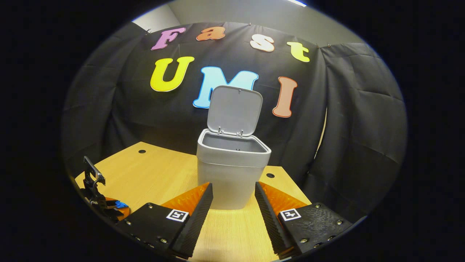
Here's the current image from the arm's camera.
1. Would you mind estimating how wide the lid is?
It measures about 0.184 m.
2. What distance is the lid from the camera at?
Roughly 0.404 m.
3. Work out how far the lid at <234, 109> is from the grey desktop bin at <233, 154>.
~0.204 m
